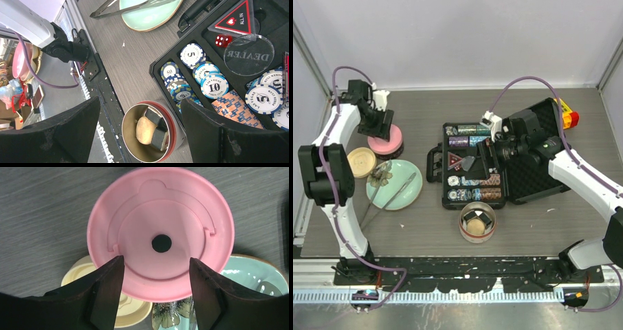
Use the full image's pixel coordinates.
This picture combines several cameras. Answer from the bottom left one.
- the flat pink lid @ <161, 221> ahead of fingertips along the approach axis: 2 cm.
- end effector tip to the cream lid @ <126, 315> distance: 15 cm.
